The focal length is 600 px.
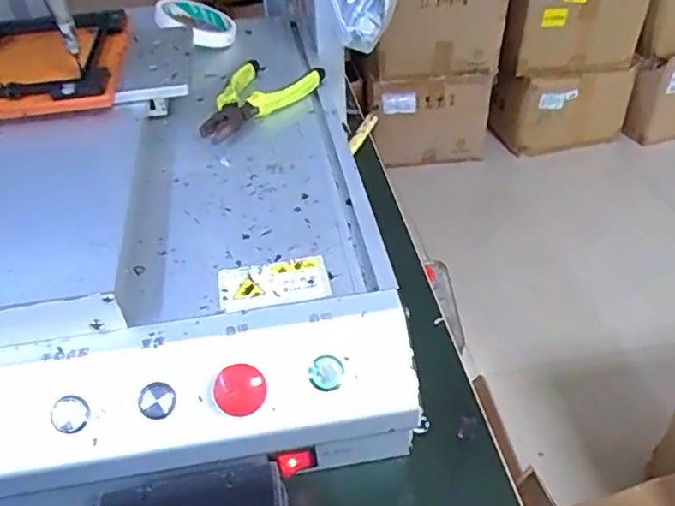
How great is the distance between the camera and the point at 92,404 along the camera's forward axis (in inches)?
13.64

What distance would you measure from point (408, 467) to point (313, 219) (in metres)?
0.189

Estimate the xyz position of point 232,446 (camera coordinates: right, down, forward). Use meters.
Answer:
(-0.063, 0.116, 0.355)

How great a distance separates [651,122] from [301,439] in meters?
2.052

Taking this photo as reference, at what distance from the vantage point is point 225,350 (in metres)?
0.358

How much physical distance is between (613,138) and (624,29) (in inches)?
15.37

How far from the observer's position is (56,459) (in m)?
0.341

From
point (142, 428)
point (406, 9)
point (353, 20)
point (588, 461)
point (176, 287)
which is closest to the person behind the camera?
point (142, 428)

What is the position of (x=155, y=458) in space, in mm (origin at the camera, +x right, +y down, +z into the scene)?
(-107, 121, 350)

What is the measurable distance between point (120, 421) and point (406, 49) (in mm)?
1608

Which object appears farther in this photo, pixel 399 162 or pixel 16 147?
pixel 399 162

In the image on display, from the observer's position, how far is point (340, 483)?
412 mm

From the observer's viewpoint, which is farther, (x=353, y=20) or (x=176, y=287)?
(x=353, y=20)

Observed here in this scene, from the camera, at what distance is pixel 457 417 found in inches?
17.36

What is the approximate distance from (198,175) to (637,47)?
5.975 ft

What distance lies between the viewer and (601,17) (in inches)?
68.59

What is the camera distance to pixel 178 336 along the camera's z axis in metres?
0.361

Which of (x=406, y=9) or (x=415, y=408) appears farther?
(x=406, y=9)

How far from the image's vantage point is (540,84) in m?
1.896

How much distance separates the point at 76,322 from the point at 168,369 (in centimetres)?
6.3

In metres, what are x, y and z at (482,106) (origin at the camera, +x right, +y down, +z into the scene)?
(0.470, -0.474, 1.950)

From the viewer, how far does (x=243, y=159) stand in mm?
516

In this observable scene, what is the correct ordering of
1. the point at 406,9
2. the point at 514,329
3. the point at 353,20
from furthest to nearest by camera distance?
the point at 514,329, the point at 406,9, the point at 353,20
